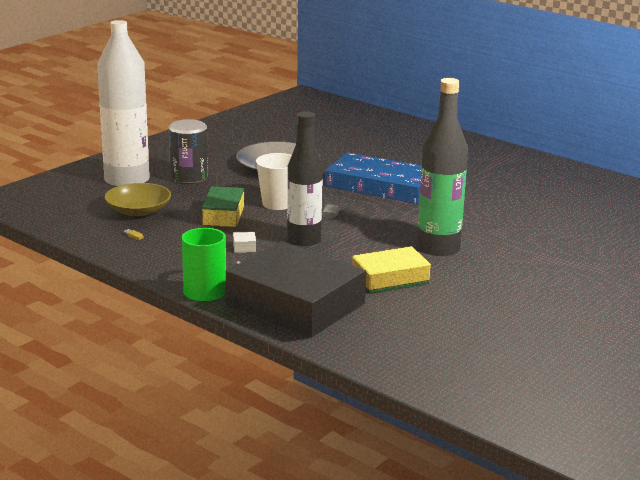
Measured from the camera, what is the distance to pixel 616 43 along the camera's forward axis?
2315 mm

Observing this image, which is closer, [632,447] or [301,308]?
[632,447]

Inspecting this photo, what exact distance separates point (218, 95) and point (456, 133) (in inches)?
143.72

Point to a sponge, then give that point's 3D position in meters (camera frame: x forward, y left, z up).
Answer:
(393, 269), at (1.896, -0.118, -0.047)

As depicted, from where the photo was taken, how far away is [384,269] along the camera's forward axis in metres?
1.894

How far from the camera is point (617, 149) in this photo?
238.7 cm

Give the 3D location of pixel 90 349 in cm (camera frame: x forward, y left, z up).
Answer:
(337.8, 65.7, -31.3)

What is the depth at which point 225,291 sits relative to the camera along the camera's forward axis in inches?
74.26

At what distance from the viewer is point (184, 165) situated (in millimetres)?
2279

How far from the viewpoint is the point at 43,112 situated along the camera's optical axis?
523.5 cm

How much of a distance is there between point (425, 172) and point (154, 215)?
1.694 feet

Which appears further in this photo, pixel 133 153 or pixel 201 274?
pixel 133 153

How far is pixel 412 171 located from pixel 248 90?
133.04 inches

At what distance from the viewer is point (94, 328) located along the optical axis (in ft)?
11.447

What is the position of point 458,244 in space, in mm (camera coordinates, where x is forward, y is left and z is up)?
(2038, -239, -8)

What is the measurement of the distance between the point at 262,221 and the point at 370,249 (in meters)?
0.222

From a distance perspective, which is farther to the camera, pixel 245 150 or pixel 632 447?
pixel 245 150

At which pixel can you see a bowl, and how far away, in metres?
(138,198), 2.212 metres

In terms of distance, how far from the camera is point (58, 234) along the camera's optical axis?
2.078 m
